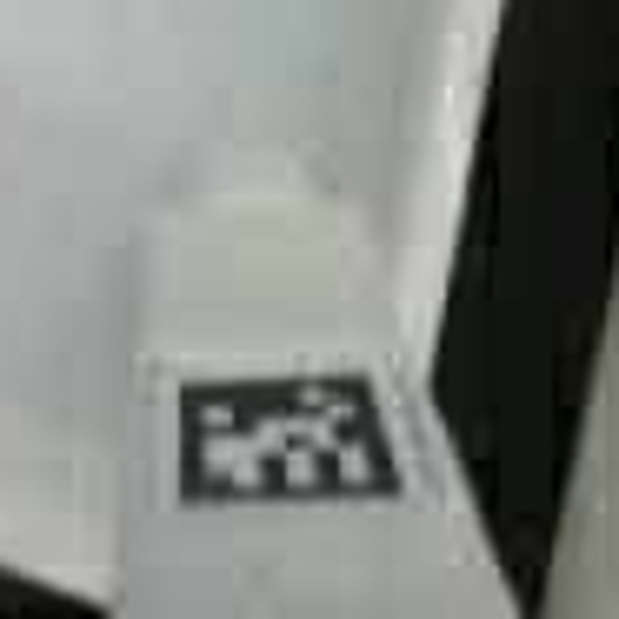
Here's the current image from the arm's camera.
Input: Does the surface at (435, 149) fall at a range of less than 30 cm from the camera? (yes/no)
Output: yes
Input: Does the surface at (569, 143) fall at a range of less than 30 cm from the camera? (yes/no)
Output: yes
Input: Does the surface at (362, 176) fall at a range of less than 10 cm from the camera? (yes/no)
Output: no
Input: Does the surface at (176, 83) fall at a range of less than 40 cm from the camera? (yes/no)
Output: yes
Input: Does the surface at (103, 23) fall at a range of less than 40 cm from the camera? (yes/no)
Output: yes
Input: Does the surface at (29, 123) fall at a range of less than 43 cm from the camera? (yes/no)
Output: yes
